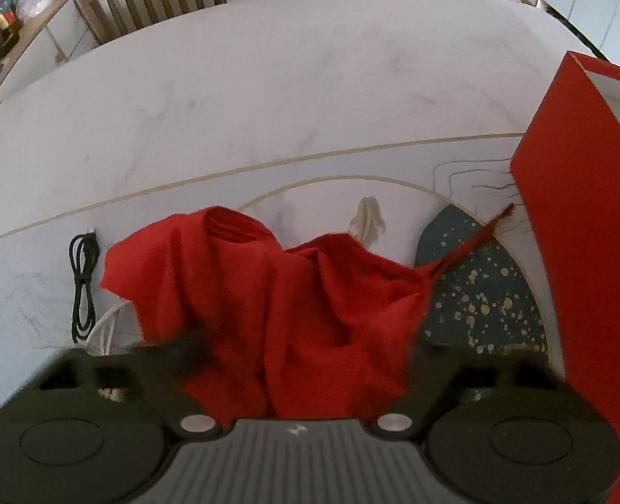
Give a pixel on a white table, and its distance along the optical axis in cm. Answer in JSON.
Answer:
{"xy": [278, 81], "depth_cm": 26.8}

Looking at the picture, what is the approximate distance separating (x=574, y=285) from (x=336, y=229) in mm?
151

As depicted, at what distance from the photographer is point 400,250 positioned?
0.20 metres

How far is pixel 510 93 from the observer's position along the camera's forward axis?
0.25 m

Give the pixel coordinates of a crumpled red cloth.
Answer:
(296, 305)

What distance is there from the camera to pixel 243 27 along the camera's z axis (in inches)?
12.44

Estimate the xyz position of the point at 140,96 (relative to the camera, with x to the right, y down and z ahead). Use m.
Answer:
(-0.173, -0.160, 0.285)

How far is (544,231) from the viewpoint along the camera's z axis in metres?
0.18

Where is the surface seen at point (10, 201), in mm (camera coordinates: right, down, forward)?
(-327, -54, 255)

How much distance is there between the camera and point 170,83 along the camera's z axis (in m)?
0.29

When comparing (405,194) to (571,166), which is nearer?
(571,166)

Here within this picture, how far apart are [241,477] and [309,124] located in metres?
0.24

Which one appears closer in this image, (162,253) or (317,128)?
(162,253)

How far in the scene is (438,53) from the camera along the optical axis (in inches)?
10.72

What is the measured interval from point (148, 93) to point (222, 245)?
0.809 feet

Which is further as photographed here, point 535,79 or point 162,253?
point 535,79

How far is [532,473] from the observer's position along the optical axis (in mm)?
40

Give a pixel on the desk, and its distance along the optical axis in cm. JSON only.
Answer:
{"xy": [256, 94], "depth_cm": 26.3}

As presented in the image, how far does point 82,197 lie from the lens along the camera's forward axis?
0.24 m

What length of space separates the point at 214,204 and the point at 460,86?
233 millimetres
